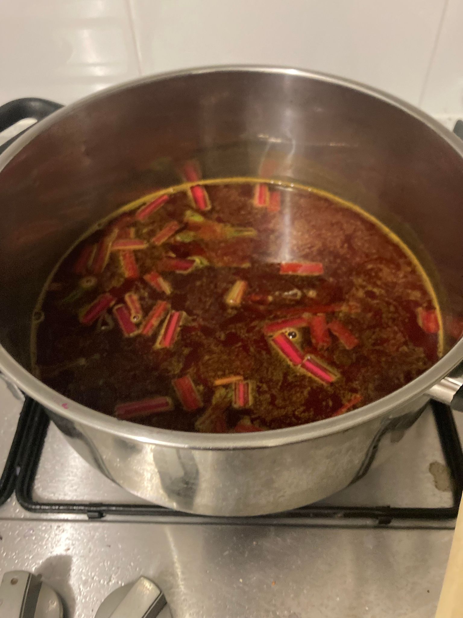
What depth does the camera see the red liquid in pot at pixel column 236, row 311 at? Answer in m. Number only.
0.467

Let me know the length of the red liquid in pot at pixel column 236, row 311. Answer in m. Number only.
0.256

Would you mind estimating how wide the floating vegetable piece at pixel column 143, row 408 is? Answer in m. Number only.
0.010

